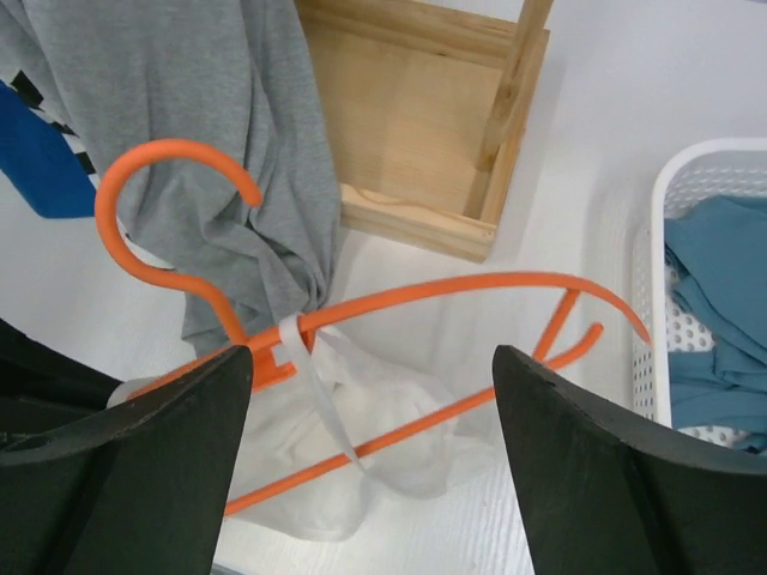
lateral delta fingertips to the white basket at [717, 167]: right: 28.3 centimeters
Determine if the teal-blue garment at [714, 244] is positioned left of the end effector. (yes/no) no
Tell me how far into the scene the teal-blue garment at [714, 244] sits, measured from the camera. roughly 40.1 centimeters
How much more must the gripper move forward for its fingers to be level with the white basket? roughly 24.7 centimeters
